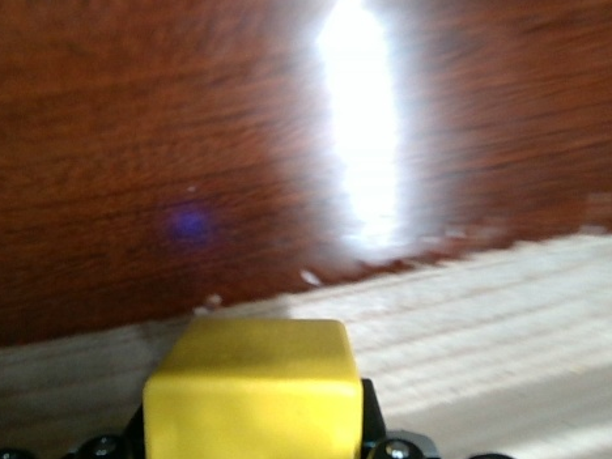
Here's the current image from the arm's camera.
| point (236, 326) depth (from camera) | 15 cm. |
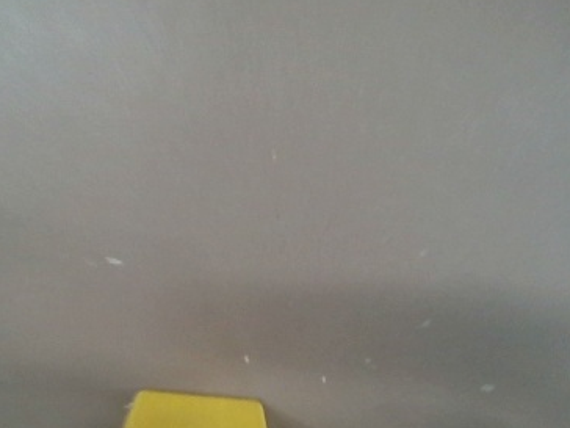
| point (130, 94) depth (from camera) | 22 cm. |
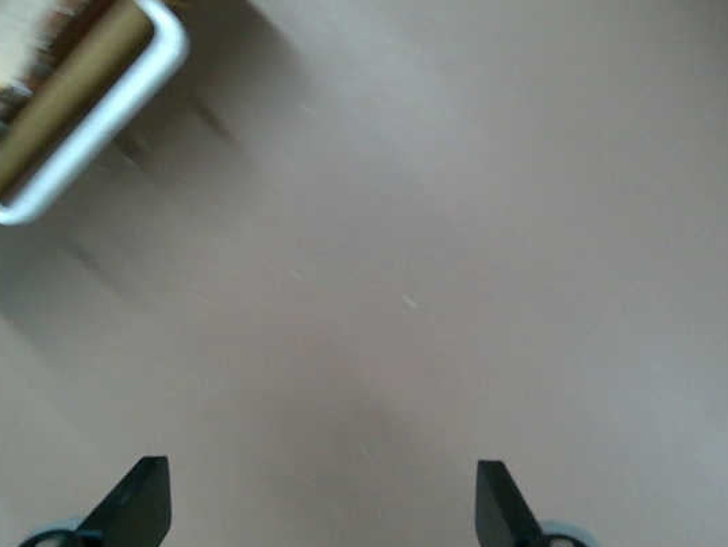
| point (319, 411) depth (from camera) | 48 cm. |
